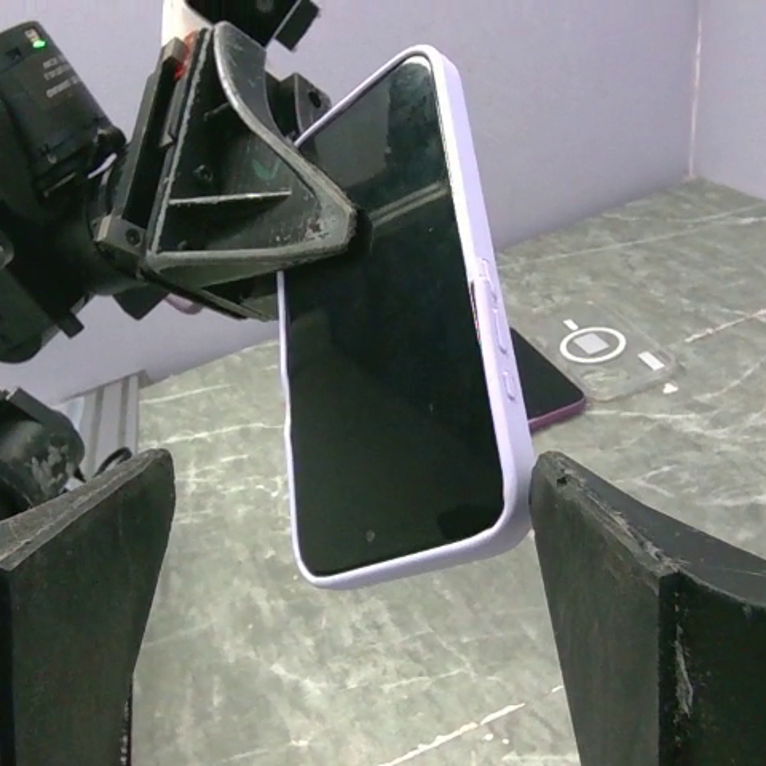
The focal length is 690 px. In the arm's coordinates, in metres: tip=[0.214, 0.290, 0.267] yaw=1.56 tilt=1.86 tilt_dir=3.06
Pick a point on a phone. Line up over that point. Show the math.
Phone: pixel (393, 319)
Going straight down, the gripper lands at: (386, 560)
Offset right in the image ≈ 0.010 m
Offset up in the image ≈ 0.048 m
Image right, in the arm's axes = (cos(yaw), sin(yaw)) = (cos(1.56), sin(1.56)) = (0.011, 1.000)
Image up, in the arm's axes = (-sin(yaw), cos(yaw)) = (-1.000, 0.011)
Move = offset right × image right + offset up × image up = 0.010 × (0.011, 1.000) + 0.048 × (-1.000, 0.011) = (-0.048, 0.011) m
New position = tip + move = (0.214, 0.290) + (-0.048, 0.011) = (0.166, 0.301) m
Length of the move = √((-0.048)² + 0.011²) = 0.049 m
Lined up before moving (within 0.02 m)? 0.049 ≥ 0.02, so no
